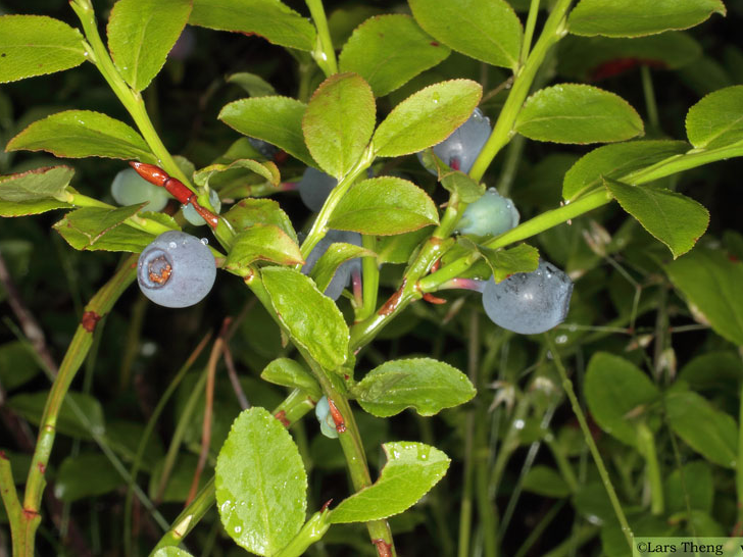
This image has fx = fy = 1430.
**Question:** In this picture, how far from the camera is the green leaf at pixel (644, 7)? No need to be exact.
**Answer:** 15 cm.

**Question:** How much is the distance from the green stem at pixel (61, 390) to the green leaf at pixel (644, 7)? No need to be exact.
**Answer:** 7 cm.

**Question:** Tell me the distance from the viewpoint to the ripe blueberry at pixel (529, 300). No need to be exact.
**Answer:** 14 cm.

